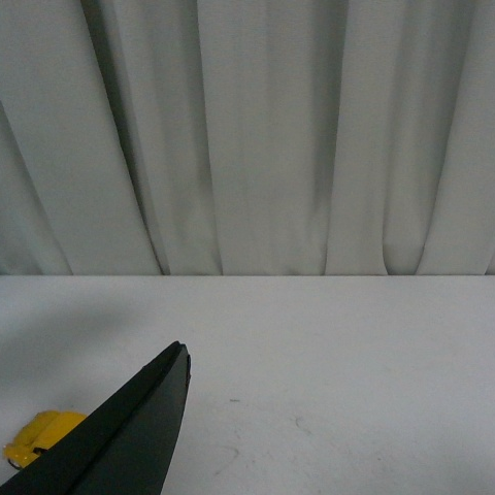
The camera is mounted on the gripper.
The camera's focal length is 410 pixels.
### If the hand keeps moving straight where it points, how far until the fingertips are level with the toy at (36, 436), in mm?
approximately 144mm

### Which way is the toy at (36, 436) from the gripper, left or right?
left

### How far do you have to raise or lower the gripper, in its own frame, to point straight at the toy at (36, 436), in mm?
down: 239mm

